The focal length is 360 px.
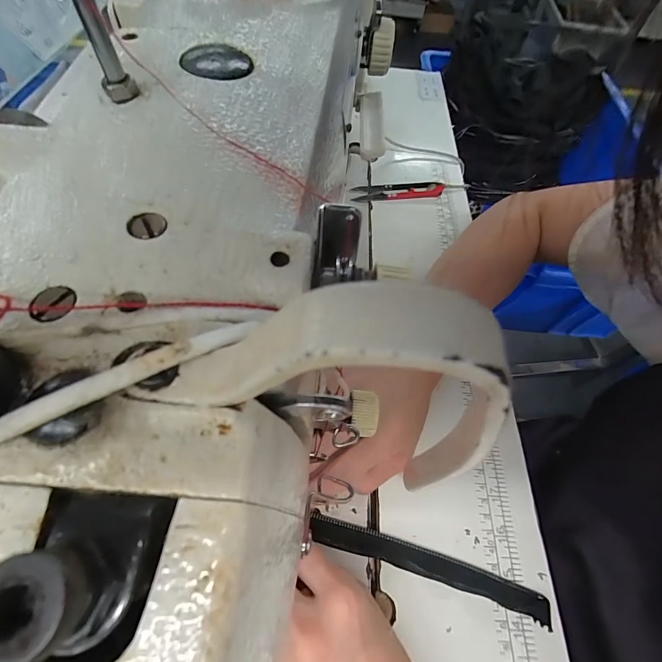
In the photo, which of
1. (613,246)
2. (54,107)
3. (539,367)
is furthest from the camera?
(539,367)

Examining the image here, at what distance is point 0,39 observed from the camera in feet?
1.128

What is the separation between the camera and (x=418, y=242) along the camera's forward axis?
379 mm

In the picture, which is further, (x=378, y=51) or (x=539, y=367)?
(x=539, y=367)

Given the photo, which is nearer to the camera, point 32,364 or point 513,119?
point 32,364

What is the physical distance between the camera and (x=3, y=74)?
1.134ft

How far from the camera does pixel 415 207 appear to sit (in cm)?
40.4

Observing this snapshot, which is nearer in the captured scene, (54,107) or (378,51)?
(378,51)

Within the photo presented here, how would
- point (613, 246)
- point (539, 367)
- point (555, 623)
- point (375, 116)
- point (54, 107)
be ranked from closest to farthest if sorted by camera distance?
point (555, 623)
point (613, 246)
point (375, 116)
point (54, 107)
point (539, 367)

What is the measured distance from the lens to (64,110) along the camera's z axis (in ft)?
1.611

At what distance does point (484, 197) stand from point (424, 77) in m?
0.306

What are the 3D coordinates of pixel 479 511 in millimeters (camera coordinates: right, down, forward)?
(104, 126, 252)

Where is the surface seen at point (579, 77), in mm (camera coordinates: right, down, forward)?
(430, -439, 622)

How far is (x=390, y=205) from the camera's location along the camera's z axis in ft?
1.322

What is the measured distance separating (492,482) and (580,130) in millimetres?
719

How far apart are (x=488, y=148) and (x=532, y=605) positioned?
716 millimetres

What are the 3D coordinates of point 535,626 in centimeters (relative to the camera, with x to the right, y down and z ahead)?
(12.3, 17.8, 21.6)

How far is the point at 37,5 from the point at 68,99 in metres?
0.122

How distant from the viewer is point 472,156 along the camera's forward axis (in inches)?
27.52

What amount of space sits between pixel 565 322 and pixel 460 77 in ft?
1.474

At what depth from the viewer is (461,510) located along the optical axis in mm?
252

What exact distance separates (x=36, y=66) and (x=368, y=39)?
13.19 inches

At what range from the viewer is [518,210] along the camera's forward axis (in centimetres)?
31.6
